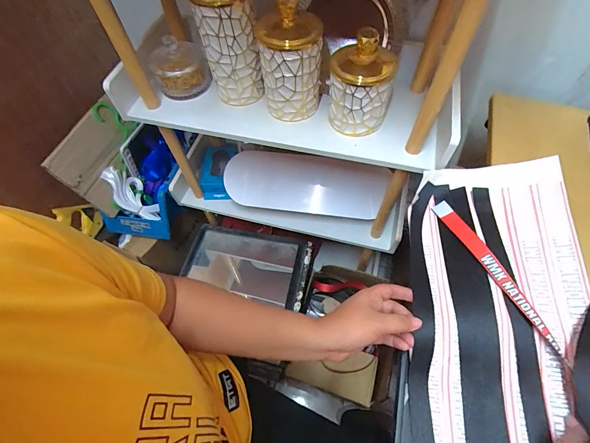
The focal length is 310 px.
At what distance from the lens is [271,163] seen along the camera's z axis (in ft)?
2.70

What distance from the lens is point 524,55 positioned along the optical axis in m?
0.65

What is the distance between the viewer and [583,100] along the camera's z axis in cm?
67.6

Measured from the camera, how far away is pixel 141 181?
93.9 centimetres

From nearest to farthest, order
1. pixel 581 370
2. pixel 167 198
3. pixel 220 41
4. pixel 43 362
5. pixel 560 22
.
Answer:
1. pixel 43 362
2. pixel 581 370
3. pixel 220 41
4. pixel 560 22
5. pixel 167 198

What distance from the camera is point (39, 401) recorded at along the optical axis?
6.96 inches

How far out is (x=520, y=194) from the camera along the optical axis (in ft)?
1.53

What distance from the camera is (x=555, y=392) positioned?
0.37 meters

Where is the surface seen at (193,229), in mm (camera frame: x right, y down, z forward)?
(-356, 27, 1105)

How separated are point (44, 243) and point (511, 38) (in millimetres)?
820

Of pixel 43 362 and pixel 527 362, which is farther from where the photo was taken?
pixel 527 362

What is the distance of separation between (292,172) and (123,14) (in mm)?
546

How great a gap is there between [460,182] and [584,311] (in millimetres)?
226

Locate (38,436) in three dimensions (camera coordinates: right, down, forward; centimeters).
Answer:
(-14.2, 11.9, 17.4)

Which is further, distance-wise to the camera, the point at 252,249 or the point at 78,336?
the point at 252,249

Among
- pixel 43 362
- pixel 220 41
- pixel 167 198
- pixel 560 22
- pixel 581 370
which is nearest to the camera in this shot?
pixel 43 362

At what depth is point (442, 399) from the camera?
38.0 cm

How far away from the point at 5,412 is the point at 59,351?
0.111 ft

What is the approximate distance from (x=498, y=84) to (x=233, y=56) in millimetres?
584

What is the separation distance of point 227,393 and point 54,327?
0.32 metres

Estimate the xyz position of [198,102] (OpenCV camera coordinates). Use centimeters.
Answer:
(-19.7, -24.4, 64.3)

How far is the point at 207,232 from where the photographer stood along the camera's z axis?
0.99 meters

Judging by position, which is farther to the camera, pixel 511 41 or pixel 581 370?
pixel 511 41
